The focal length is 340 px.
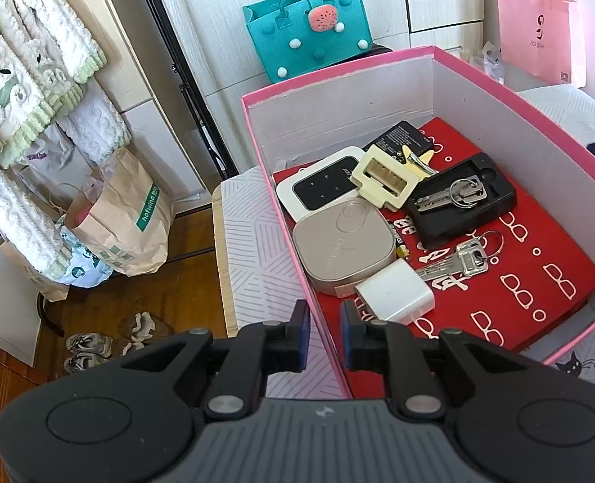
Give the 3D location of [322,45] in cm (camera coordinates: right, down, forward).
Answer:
(5.7, -49.9, 74.7)

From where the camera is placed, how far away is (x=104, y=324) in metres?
1.17

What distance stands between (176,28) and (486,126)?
34.46 inches

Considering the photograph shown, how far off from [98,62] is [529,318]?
106.4cm

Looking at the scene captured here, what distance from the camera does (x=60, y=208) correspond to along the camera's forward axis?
116.0 centimetres

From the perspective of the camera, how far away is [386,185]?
293 millimetres

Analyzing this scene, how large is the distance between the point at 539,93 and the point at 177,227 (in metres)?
1.33

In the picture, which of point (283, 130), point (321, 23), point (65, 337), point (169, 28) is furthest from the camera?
point (65, 337)

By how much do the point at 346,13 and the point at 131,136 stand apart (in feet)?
2.76

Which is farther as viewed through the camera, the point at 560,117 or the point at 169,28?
the point at 169,28

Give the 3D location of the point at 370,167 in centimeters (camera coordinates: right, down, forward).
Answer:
(6.4, -6.5, 28.6)

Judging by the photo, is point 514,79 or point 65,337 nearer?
point 514,79

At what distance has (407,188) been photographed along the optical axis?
27.3 centimetres

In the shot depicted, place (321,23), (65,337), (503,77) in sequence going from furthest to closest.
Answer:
(65,337) > (503,77) > (321,23)

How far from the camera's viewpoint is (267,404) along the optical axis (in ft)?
0.20

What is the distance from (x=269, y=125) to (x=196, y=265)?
1004mm

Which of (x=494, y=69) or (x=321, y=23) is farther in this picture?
(x=494, y=69)

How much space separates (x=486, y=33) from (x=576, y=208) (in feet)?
3.96

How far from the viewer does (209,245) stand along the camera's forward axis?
1259 millimetres

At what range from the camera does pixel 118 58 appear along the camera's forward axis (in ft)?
2.78

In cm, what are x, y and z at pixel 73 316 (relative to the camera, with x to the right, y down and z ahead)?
(-101.7, 34.3, 123.9)

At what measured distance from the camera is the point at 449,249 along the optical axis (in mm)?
245

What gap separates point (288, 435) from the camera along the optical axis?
54 mm
